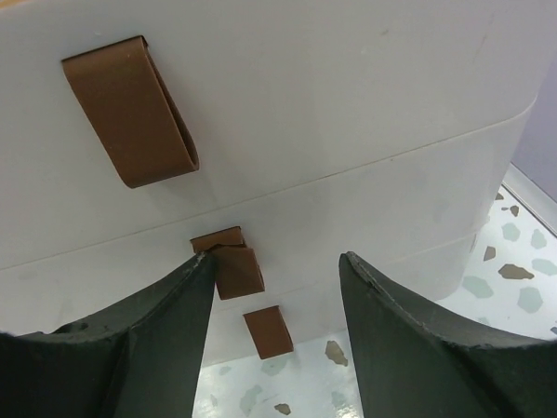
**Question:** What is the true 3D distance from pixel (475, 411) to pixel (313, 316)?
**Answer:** 169 mm.

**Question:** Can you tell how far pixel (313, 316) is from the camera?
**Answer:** 219 mm.

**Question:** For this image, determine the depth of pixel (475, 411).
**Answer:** 54 mm.

